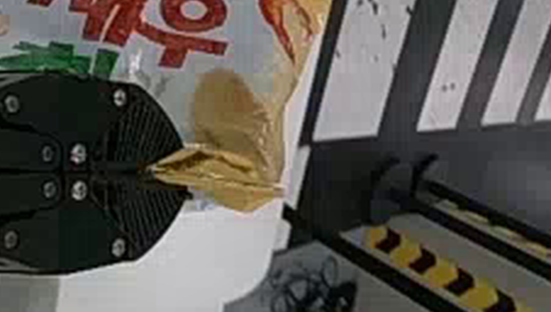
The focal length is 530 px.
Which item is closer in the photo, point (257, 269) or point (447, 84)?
point (257, 269)

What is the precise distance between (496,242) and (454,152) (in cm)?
86.5

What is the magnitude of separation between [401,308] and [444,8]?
1.311 metres

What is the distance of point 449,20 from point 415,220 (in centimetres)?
92.0

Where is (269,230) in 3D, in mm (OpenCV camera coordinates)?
(-5, 86, 612)

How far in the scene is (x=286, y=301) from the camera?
83.88 inches

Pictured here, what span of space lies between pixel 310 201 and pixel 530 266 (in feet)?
2.875

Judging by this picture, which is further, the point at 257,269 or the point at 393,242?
the point at 393,242

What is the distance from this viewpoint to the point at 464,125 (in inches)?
107.27

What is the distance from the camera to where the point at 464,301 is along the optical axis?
6.785 ft

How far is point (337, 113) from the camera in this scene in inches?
74.83

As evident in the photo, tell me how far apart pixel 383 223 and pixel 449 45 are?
86.3 centimetres

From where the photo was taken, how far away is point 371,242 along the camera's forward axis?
2.393 meters

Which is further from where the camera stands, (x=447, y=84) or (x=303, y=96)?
(x=447, y=84)

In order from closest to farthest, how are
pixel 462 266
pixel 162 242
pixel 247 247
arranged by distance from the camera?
pixel 162 242 → pixel 247 247 → pixel 462 266

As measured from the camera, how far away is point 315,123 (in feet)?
6.050

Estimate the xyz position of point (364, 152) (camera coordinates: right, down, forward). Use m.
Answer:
(0.366, -0.014, 2.132)

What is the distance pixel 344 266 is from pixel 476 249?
1.972 ft

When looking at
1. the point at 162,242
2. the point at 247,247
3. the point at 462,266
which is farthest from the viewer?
the point at 462,266

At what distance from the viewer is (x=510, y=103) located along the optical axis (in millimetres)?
3087

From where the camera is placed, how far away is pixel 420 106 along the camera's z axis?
2306 mm

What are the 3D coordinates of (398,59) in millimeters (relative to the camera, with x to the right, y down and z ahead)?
(484, -377, 2038)

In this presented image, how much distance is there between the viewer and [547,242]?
7.273ft
